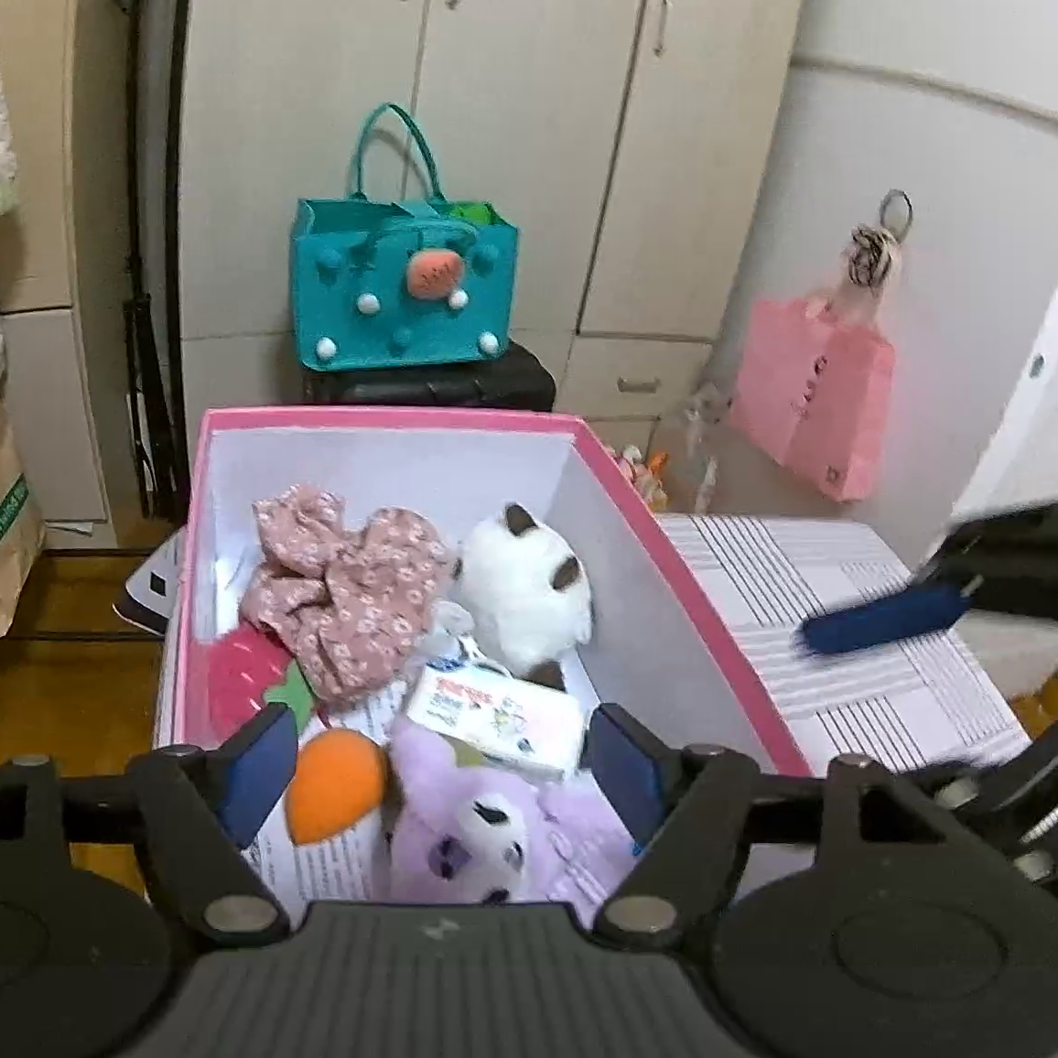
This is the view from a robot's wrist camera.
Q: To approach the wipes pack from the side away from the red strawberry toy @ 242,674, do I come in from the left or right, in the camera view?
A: right
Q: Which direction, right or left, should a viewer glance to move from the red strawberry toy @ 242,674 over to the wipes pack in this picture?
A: right
